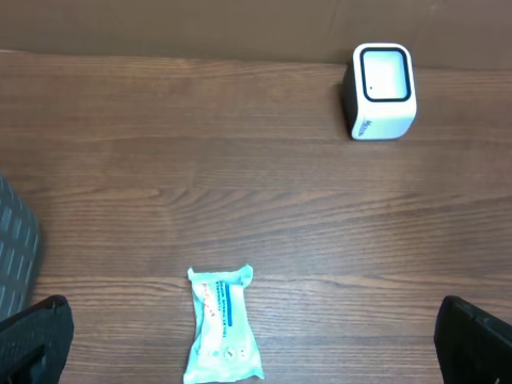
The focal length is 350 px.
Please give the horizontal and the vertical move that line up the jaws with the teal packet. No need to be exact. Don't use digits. three centimetres left and twenty-five centimetres down
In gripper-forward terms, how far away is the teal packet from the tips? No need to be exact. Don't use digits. eighteen centimetres
